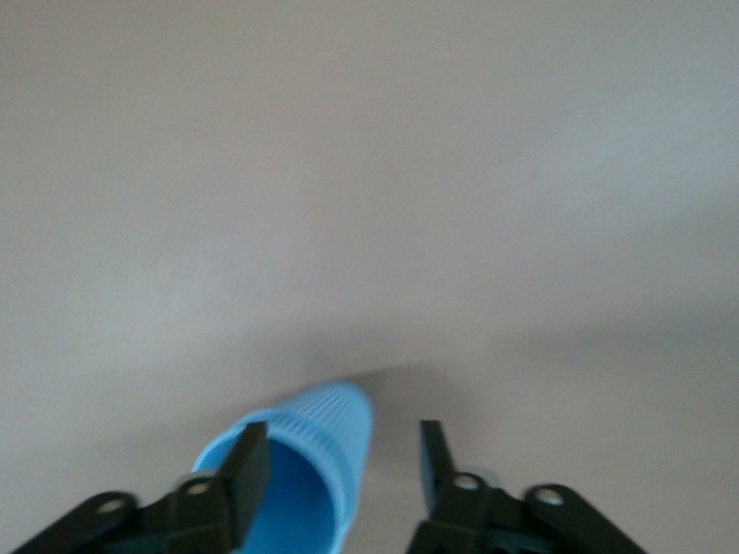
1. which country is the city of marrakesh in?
morocco
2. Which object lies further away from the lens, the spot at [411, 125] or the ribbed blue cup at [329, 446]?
spot at [411, 125]
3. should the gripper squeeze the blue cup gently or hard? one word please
gently
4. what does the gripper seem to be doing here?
it looks like it's getting ready to grab a blue cup.
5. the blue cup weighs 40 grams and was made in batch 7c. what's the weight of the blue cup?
the blue cup weighs 40 grams.
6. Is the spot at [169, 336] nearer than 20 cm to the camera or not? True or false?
false
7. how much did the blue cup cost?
can't tell from the photo
